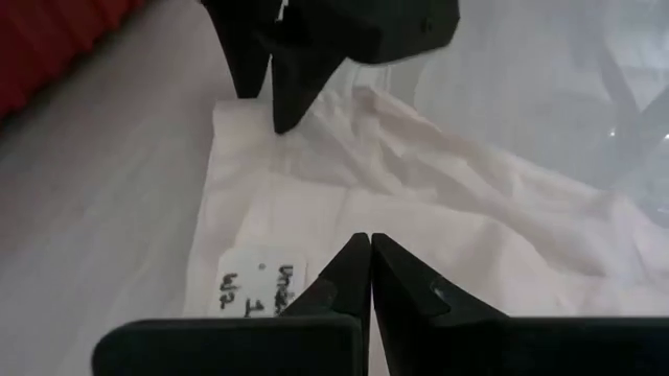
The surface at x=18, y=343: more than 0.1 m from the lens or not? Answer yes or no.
yes

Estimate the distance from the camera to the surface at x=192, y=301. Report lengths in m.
0.143 m

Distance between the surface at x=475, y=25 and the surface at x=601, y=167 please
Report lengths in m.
0.143 m

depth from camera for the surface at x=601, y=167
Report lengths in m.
0.177 m

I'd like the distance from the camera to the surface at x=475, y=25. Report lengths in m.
0.257 m

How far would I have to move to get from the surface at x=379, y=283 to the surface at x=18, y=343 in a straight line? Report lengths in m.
0.158 m

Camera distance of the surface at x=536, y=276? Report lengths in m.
0.136 m

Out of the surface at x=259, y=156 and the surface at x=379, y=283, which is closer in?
the surface at x=379, y=283

